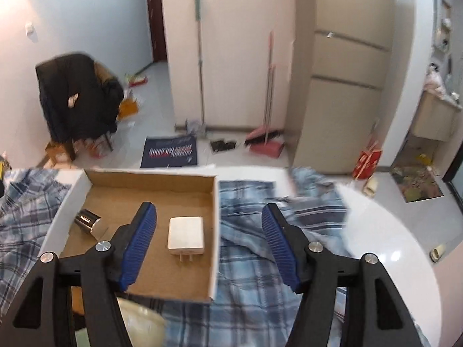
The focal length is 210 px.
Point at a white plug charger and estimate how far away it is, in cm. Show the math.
Location: (185, 233)
Opposite edges: (167, 237), (204, 235)
Size in the image = sqrt((204 - 167)**2 + (237 - 235)**2) = 37 px
Actual size ~ 4.7 cm
Distance from the camera = focal length * actual size / size in the image = 210 * 4.7 / 37 = 26.7 cm
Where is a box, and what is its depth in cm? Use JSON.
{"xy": [148, 179], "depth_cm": 31.8}
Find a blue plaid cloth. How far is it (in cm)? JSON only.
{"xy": [246, 269], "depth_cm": 23.3}
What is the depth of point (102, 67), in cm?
119.8
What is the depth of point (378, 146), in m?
1.16
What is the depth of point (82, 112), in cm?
120.1
